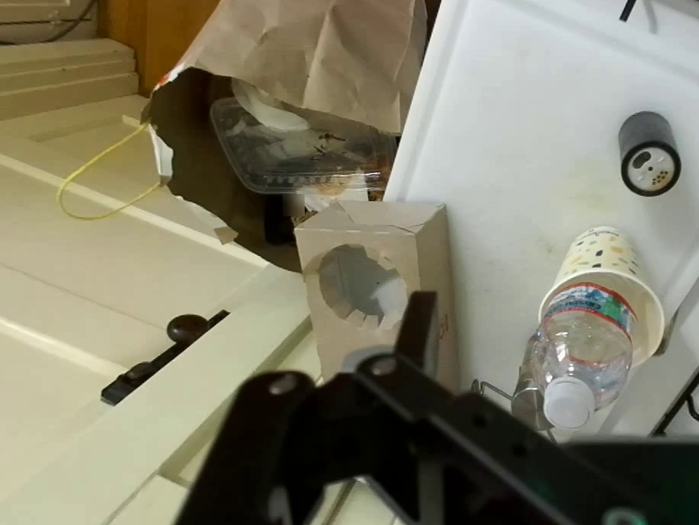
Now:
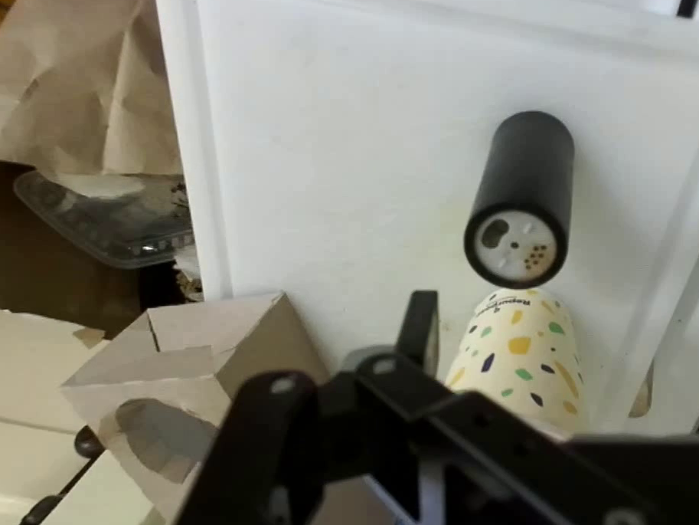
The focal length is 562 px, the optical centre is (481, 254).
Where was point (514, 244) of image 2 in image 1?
[650, 168]
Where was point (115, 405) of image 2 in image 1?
[331, 247]
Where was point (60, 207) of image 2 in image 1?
[232, 131]
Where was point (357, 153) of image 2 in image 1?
[532, 117]
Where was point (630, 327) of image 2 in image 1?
[674, 272]
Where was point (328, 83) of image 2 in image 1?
[529, 70]
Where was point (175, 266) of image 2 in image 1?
[298, 198]
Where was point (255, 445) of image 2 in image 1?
on the gripper
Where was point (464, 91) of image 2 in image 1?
[613, 92]
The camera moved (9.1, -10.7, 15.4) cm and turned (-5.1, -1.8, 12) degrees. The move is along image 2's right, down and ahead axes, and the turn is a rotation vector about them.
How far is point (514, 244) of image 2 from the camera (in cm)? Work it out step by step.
Same point in image 1: (650, 168)
Lens distortion: small
With the camera's turn undone = (650, 168) rotated by (5.1, 1.8, -12) degrees = (645, 79)
Shift in y = 79 - 244 = -165 px
Pixels from centre = 79 - 254 = -175 px
Depth = (focal length * move down - pixels from centre * move ahead) / shift = (562 * (-10.7) - (-175) * 15.4) / (-165) = (-6013.4 - (-2695)) / (-165) = -3318.4 / (-165) = 20.1 cm
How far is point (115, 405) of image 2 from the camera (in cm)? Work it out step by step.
Same point in image 1: (331, 247)
Lens distortion: small
With the camera's turn undone = (331, 247) rotated by (5.1, 1.8, -12) degrees = (346, 227)
Shift in x = 346 - 115 = 231 px
Pixels from centre = 346 - 481 = -135 px
Depth = (focal length * move right - pixels from centre * move ahead) / shift = (562 * 9.1 - (-135) * 15.4) / 231 = (5114.2 - (-2079)) / 231 = 7193.2 / 231 = 31.1 cm
